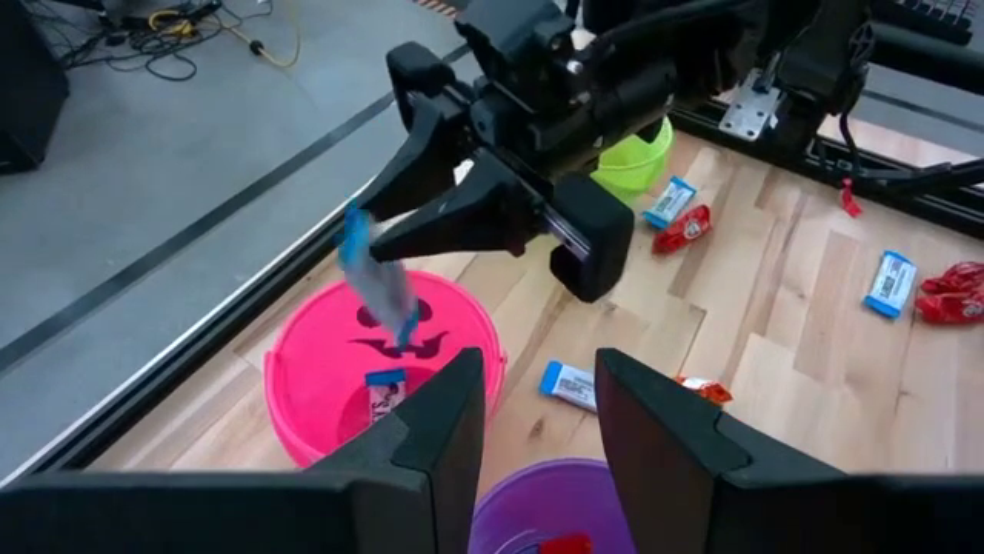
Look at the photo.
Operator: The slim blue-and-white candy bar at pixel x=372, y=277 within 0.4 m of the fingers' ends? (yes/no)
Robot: yes
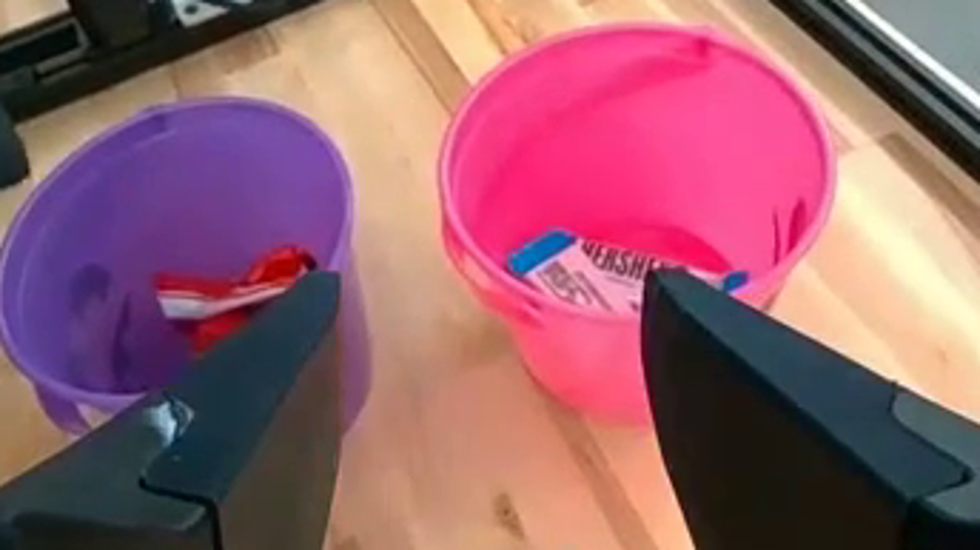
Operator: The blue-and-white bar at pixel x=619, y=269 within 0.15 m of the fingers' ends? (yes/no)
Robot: no
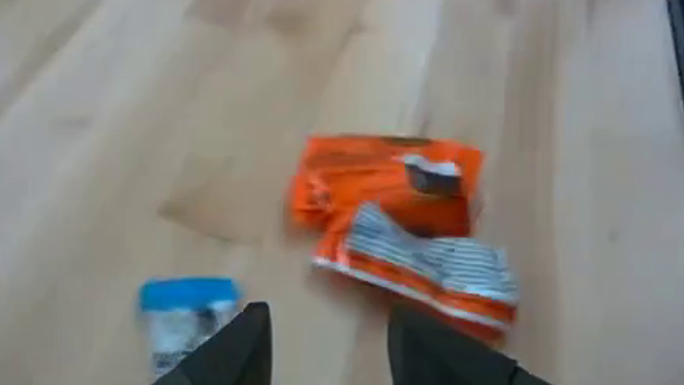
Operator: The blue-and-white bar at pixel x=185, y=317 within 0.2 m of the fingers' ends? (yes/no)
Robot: yes
